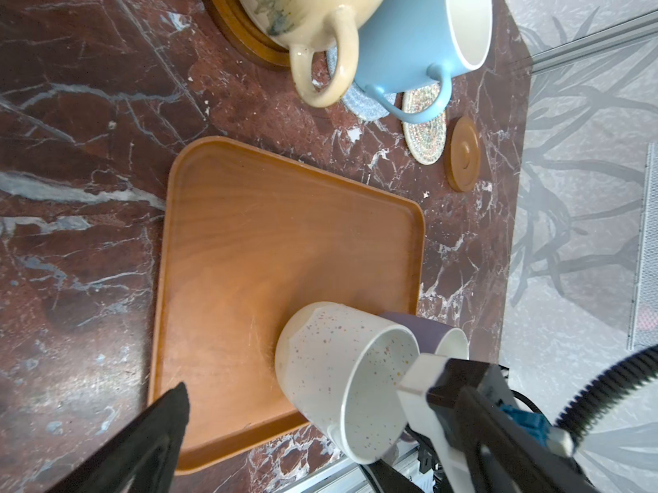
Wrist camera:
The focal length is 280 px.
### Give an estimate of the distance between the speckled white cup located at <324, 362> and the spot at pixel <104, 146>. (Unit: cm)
The spot at pixel <104, 146> lies at a distance from the speckled white cup located at <324, 362> of about 19.0 centimetres.

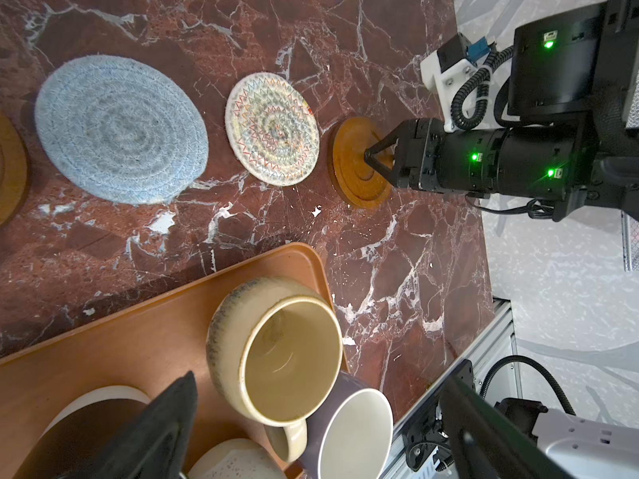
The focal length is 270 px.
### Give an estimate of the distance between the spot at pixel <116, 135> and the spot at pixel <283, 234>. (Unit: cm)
The spot at pixel <283, 234> lies at a distance from the spot at pixel <116, 135> of about 15.9 centimetres.

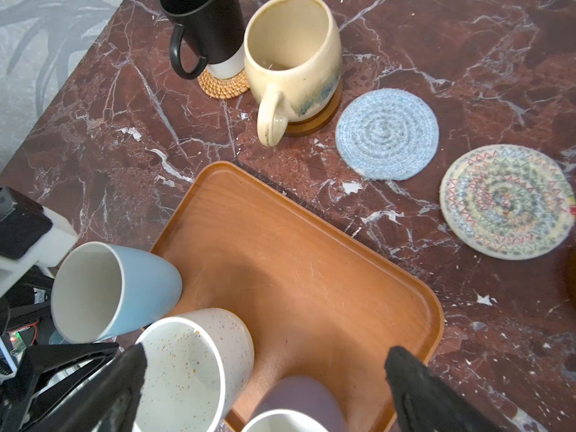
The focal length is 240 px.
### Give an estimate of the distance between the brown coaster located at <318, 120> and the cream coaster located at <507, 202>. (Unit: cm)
The cream coaster located at <507, 202> lies at a distance from the brown coaster located at <318, 120> of about 20.3 centimetres.

